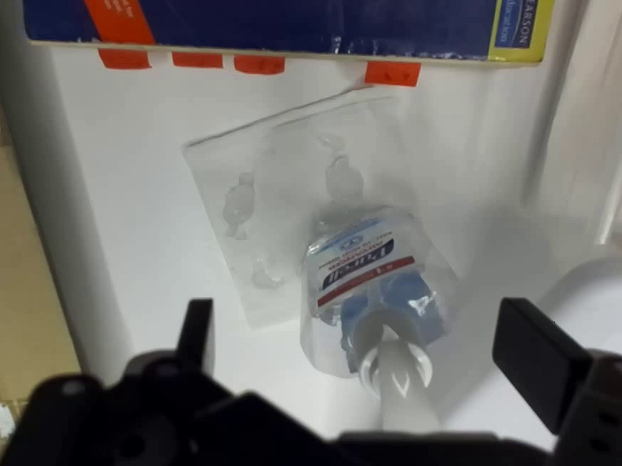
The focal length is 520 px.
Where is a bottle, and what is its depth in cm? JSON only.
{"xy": [379, 280], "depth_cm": 21.8}
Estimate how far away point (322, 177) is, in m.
0.31
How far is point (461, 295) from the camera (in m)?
0.33
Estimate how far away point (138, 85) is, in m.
0.29
